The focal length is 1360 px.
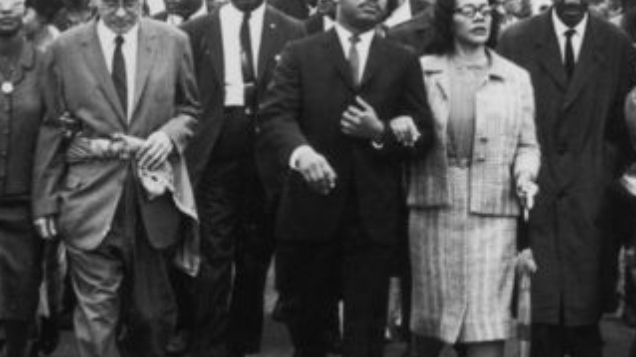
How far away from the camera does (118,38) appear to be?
6.10 m

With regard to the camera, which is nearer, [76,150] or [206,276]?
[76,150]

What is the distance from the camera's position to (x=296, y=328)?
6.31m

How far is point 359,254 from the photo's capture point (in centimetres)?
604

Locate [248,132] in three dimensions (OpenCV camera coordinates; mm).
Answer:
(-379, -249, 7366)

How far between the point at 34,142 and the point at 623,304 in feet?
16.5

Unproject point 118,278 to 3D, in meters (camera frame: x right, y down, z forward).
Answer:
(-0.88, 0.44, 5.99)

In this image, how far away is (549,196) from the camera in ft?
21.2

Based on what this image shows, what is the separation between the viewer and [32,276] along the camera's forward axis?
6.30m

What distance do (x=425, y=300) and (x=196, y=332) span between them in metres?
1.45

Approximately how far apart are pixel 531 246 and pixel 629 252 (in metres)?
1.58

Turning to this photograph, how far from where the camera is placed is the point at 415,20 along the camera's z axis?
8251mm

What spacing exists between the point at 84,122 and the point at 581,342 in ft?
9.59

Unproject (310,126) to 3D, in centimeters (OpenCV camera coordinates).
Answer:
(-4, -23, 616)

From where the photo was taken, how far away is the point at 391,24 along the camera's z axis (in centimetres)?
910

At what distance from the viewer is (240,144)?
7336 millimetres

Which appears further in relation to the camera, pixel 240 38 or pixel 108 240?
pixel 240 38

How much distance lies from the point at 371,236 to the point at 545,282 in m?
0.94

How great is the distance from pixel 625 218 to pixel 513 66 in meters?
1.60

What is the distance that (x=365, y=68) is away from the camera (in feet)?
20.0
